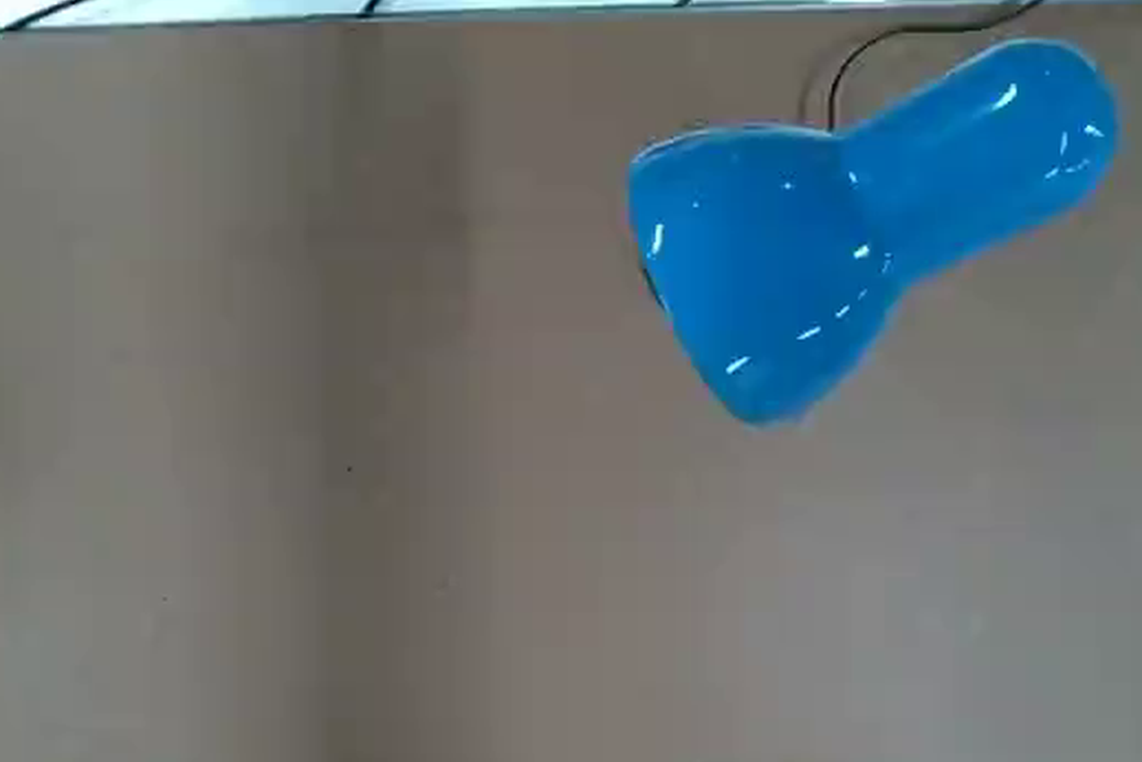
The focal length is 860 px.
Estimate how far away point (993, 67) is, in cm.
24.5
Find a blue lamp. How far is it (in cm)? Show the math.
Location: (784, 234)
Endpoints: (658, 298), (1104, 171)
Span in the image = √((1104 − 658)² + (298 − 171)²) = 464 px
Physical span ≈ 13.3 cm
Distance = focal length × physical span / span in the image = 860 × 13.3 / 464 = 24.7 cm
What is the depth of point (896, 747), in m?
0.585
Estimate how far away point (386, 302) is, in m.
0.572
